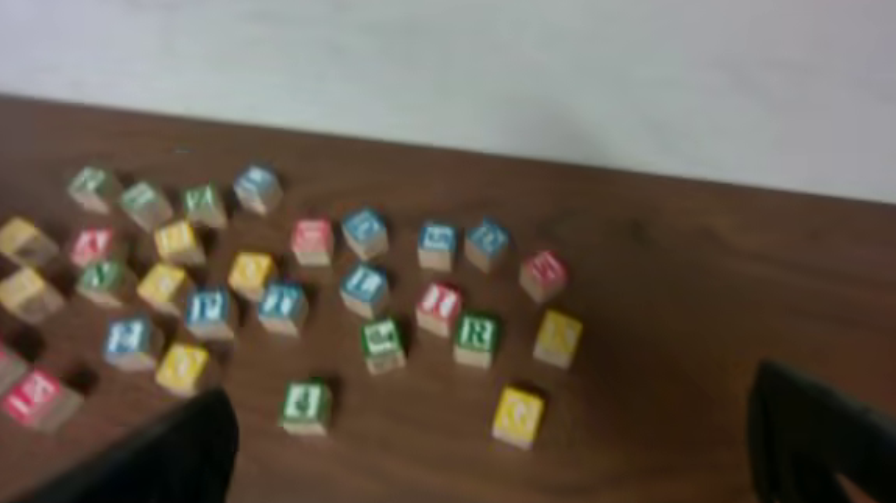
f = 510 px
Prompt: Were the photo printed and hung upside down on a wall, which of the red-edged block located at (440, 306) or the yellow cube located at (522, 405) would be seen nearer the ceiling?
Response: the yellow cube

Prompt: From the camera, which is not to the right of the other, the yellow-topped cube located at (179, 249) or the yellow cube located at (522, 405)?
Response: the yellow-topped cube

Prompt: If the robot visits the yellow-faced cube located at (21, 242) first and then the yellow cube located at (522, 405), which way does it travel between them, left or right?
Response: right

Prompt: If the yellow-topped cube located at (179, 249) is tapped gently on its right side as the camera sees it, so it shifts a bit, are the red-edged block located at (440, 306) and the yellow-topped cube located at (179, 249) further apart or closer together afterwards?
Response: further apart

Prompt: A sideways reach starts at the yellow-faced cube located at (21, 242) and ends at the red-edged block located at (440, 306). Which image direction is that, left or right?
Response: right

